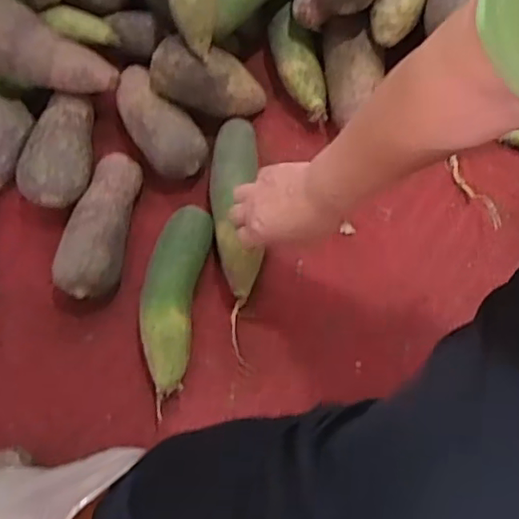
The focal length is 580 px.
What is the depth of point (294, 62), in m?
0.674
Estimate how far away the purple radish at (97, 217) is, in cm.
65.4
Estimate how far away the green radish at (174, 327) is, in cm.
62.9
